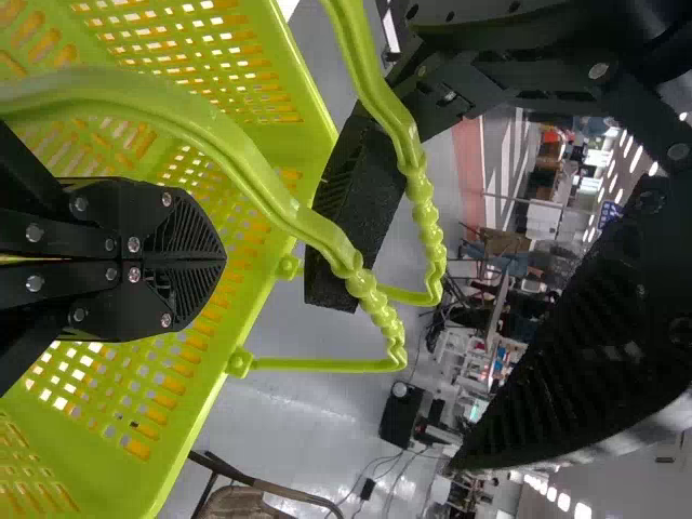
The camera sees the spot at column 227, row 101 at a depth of 14.5 inches.
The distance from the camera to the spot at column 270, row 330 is 82.7 inches.
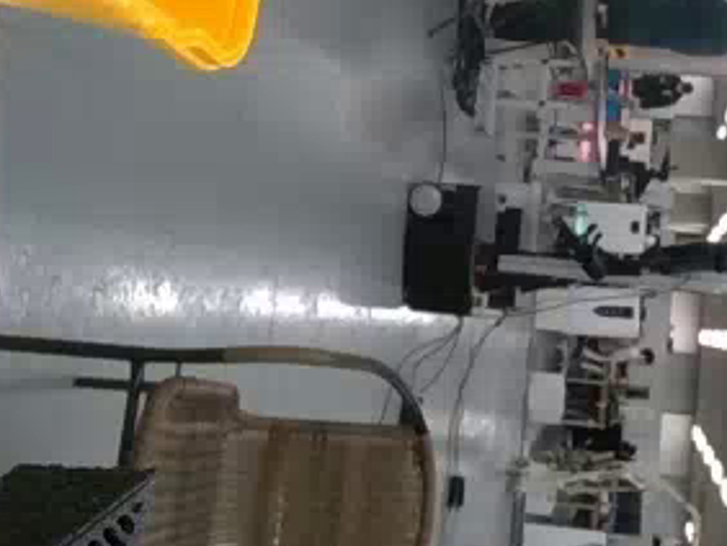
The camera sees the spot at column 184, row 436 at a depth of 65.5 inches.
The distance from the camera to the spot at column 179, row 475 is 65.4 inches.
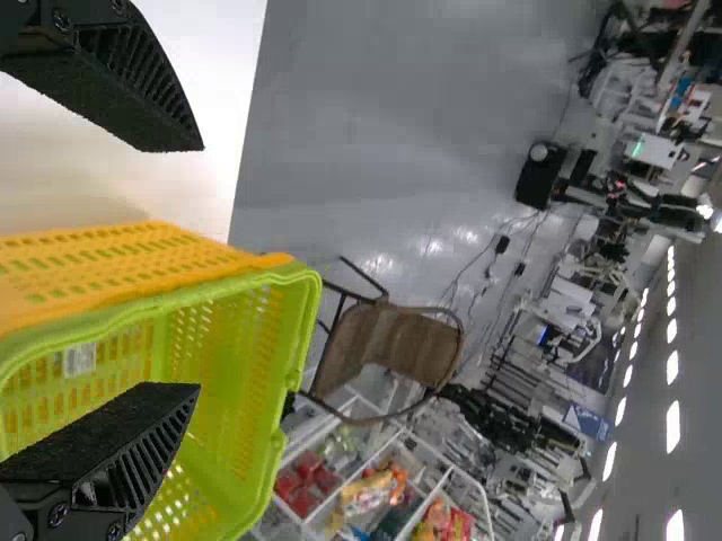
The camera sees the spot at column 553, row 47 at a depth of 131.6 inches.
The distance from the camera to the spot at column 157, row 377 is 22.3 inches.
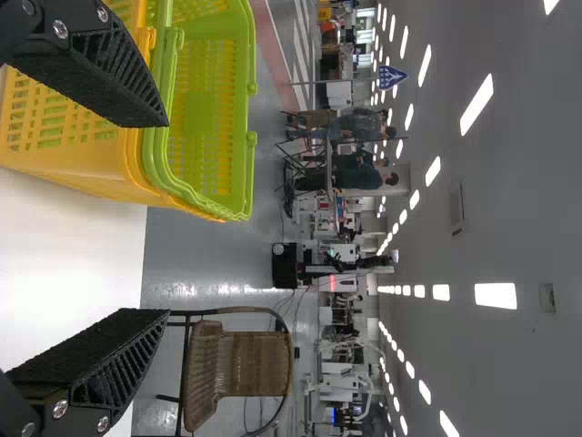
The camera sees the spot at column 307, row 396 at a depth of 283.8 inches.
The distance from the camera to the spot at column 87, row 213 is 19.8 inches.
